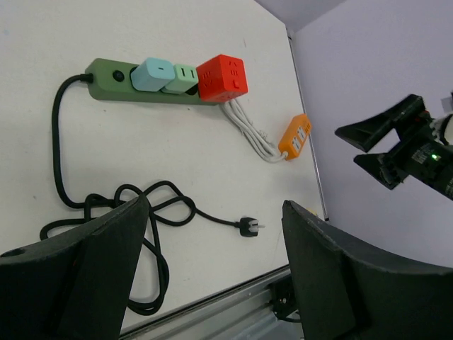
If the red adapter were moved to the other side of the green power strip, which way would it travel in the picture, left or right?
left
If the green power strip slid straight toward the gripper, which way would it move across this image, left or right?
right
